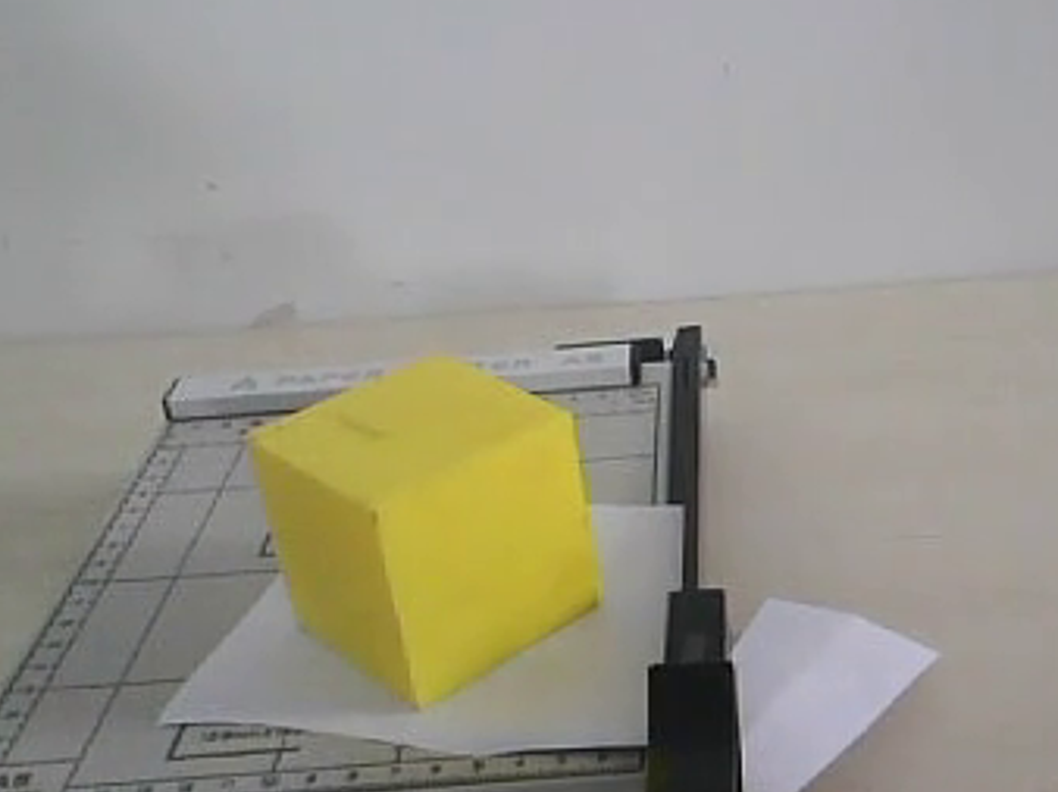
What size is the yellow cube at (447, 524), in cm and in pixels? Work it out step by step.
True span: about 8.5 cm
Edges: (287, 578), (584, 479)
Apparent span = sqrt((584 - 287)^2 + (578 - 479)^2) = 313 px
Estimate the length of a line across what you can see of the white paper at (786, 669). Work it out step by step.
True span: about 4.4 cm
Edges: (748, 631), (857, 739)
Apparent span = sqrt((857 - 748)^2 + (739 - 631)^2) = 153 px
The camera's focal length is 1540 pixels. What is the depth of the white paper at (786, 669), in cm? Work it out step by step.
Distance = focal length * true span / apparent span = 1540 * 4.4 / 153 = 44.3 cm
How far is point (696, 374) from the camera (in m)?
0.541
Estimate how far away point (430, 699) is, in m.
0.399
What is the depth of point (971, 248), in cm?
68.5
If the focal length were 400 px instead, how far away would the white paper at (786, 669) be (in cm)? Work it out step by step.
Distance = focal length * true span / apparent span = 400 * 4.4 / 153 = 11.5 cm
